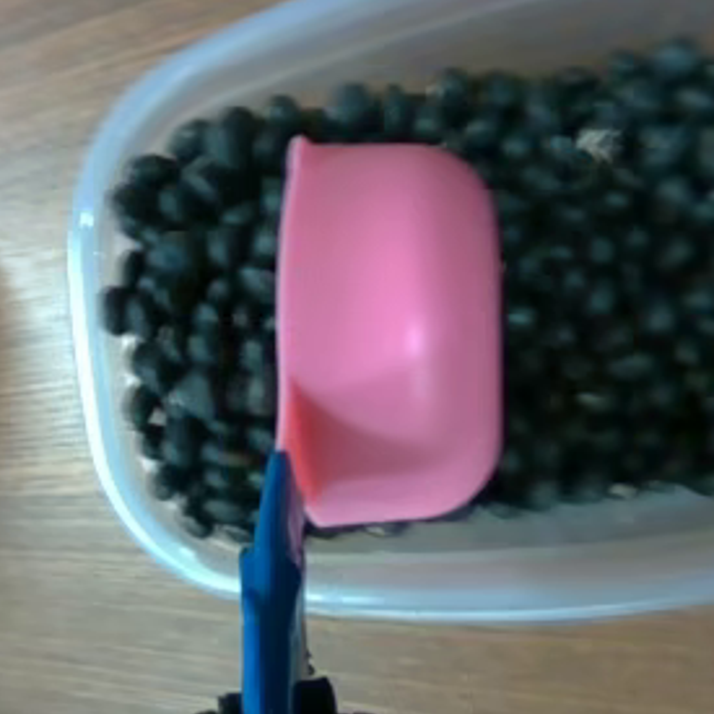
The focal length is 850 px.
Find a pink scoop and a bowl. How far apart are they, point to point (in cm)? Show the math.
Pink scoop: pixel (390, 297), depth: about 13.6 cm
Bowl: pixel (655, 551), depth: about 14.7 cm
Offset in the image plane: about 6.4 cm
Depth offset = 14.7 - 13.6 = 1.1 cm
Straight-line distance = sqrt(offset in the image plane^2 + depth offset^2) = sqrt(6.4^2 + 1.1^2) = 6.5 cm
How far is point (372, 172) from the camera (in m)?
0.145
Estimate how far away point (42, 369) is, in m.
0.284
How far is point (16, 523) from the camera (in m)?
0.295
